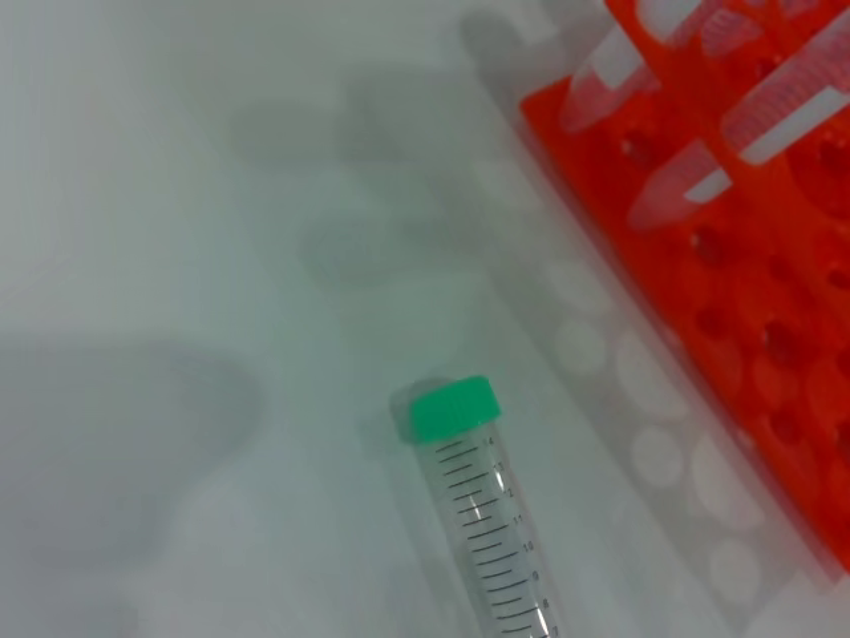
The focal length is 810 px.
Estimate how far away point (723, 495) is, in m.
0.220
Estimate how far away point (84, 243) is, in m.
0.177
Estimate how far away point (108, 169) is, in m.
0.185
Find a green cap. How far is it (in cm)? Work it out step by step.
Pixel: (458, 406)
Opposite edges: (412, 426), (493, 393)
Span in the image = sqrt((493 - 412)^2 + (426 - 393)^2) = 87 px
True span: about 2.0 cm
Distance = focal length * true span / span in the image = 810 * 2.0 / 87 = 18.6 cm
